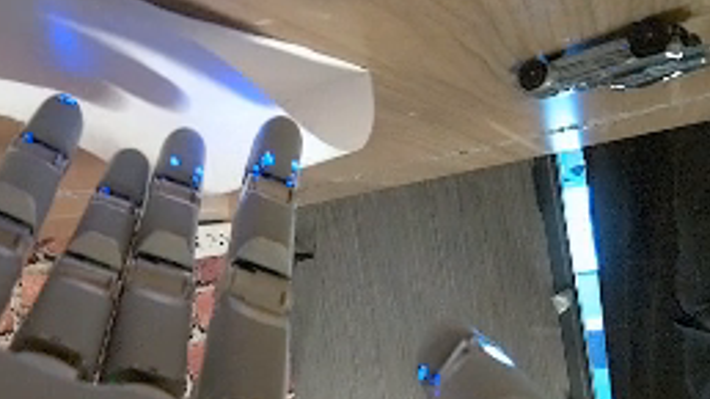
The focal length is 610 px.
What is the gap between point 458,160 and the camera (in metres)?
0.66

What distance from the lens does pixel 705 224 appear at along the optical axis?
48.69 inches

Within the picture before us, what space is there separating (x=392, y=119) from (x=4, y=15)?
0.27 meters

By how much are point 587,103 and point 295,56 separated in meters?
0.30

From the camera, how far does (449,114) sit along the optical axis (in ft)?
1.29

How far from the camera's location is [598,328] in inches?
75.58

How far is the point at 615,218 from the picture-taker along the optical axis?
71.95 inches

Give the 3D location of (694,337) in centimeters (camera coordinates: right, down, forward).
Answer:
(57.6, 23.0, 122.7)

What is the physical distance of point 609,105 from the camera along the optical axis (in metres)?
0.49

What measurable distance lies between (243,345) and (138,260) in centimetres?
2.7

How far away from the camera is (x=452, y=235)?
207.8 cm

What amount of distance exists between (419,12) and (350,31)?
0.02 meters

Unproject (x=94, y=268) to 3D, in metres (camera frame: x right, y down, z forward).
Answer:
(-0.049, 0.012, 0.108)

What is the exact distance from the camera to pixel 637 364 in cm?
180.4

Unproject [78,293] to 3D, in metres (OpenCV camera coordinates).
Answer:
(-0.050, 0.015, 0.101)

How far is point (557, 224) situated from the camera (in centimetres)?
197.7
